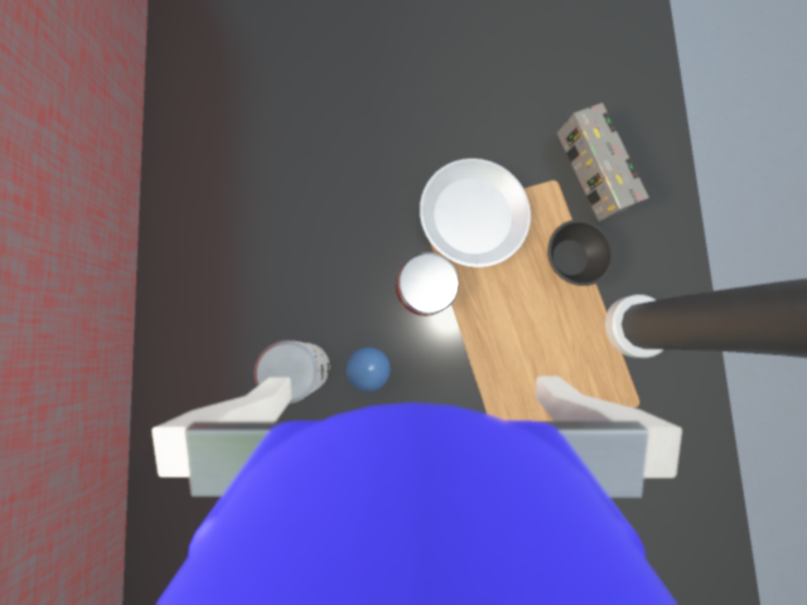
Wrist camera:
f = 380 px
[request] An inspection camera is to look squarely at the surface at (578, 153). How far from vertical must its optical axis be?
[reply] around 90°
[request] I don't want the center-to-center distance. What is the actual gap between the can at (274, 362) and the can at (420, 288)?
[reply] around 12 centimeters
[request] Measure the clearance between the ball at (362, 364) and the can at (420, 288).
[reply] around 7 centimeters
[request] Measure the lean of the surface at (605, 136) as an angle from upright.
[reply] around 90°
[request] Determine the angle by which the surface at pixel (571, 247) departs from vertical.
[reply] around 89°
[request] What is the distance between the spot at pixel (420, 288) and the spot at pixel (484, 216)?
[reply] around 16 centimeters
